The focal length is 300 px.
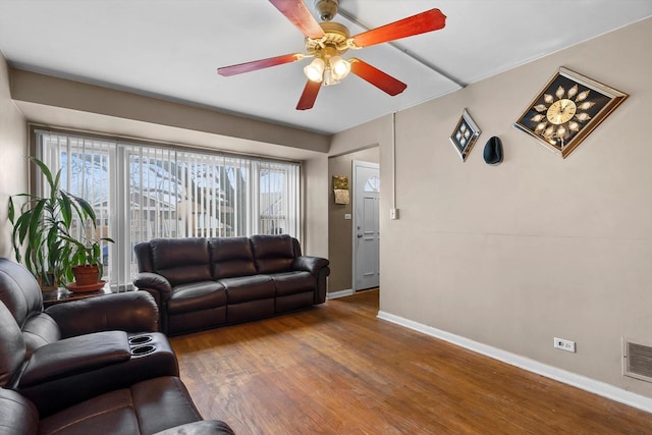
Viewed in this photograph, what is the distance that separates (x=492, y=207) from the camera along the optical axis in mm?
2832

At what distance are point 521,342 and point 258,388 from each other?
7.25 feet

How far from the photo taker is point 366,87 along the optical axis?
121 inches

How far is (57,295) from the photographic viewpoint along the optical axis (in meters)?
2.60

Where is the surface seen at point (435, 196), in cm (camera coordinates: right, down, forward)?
(120, -23, 333)

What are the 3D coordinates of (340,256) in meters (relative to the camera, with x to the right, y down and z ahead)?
(0.24, 0.64, 5.03)

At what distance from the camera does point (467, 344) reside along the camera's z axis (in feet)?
9.77

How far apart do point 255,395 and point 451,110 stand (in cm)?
316

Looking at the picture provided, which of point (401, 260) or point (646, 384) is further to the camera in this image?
point (401, 260)

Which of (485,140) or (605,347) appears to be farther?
(485,140)

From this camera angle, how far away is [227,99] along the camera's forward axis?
11.2 ft

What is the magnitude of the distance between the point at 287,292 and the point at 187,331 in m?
1.22

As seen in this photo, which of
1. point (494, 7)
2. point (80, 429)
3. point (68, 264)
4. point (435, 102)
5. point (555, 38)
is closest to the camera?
point (80, 429)

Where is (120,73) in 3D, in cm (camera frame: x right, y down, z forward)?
(-188, -132, 279)

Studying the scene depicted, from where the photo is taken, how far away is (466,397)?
84.0 inches

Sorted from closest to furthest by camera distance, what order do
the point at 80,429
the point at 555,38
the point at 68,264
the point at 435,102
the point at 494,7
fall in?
1. the point at 80,429
2. the point at 494,7
3. the point at 555,38
4. the point at 68,264
5. the point at 435,102

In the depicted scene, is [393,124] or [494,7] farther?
[393,124]

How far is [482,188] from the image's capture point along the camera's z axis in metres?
2.91

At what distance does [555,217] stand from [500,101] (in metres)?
1.13

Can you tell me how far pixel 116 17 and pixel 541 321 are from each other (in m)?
3.86

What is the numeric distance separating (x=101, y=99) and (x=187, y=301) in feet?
7.27

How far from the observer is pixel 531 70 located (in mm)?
2559

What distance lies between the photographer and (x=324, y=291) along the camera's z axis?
4344 millimetres
